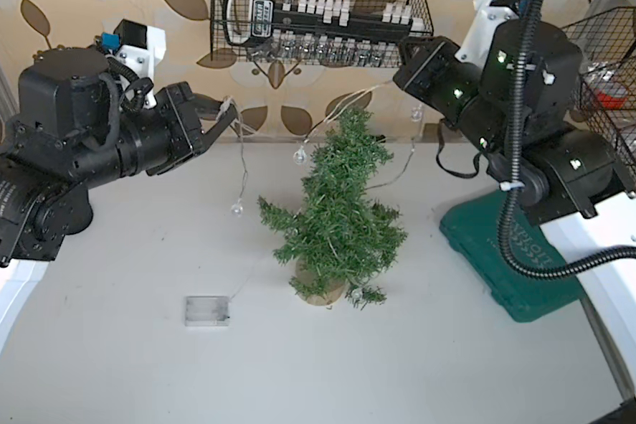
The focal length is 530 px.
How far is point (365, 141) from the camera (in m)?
0.687
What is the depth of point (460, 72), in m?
0.540
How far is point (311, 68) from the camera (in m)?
1.136
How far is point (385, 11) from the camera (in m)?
0.835
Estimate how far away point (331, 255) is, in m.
0.786
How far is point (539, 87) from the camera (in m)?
0.434
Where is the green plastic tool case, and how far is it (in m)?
(468, 238), 1.014 m
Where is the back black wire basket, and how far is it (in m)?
(272, 4), 0.843 m
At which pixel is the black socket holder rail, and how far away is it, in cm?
(252, 13), 86.1 cm
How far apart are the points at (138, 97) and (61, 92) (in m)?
0.095
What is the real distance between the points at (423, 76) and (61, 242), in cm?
39.3
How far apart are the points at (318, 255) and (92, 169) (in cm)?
42.6
